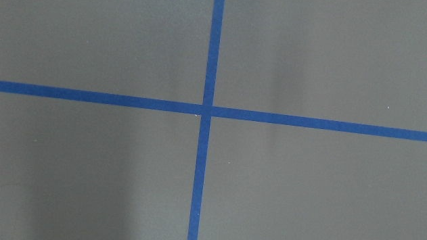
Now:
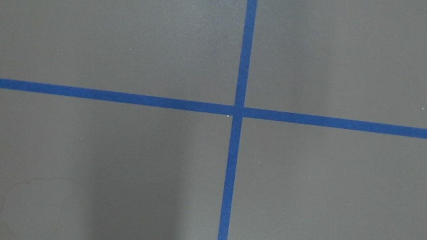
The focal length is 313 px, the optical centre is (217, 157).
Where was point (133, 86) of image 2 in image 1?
[92, 83]
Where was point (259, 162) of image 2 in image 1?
[229, 163]
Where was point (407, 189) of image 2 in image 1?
[372, 187]
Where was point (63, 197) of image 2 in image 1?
[17, 205]
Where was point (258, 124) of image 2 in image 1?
[227, 123]
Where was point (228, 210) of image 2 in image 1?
[197, 213]
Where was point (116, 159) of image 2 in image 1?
[76, 162]
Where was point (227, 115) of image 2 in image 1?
[195, 115]
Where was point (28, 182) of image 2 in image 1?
out of view
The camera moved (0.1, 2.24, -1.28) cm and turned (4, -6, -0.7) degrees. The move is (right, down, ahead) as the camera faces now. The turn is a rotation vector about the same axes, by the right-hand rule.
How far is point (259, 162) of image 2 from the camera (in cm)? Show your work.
Same point in image 1: (229, 163)
Lens distortion: small
Corrected for the turn = (229, 163) rotated by (-4, 6, 0.7) degrees = (262, 185)
Shift in y = 185 - 162 = 23 px
Pixels from centre = 185 - 157 = 28 px
Depth = (focal length * move down - pixels from centre * move ahead) / shift = (313 * 2.24 - 28 * (-1.28)) / 23 = (701.12 - (-35.84)) / 23 = 736.96 / 23 = 32.0 cm
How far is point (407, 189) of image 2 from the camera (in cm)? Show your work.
Same point in image 1: (372, 187)
Lens distortion: small
Corrected for the turn = (372, 187) rotated by (-4, 6, 0.7) degrees = (416, 214)
Shift in y = 214 - 189 = 25 px
Pixels from centre = 214 - 157 = 57 px
Depth = (focal length * move down - pixels from centre * move ahead) / shift = (313 * 2.24 - 57 * (-1.28)) / 25 = (701.12 - (-72.96)) / 25 = 774.08 / 25 = 31.0 cm
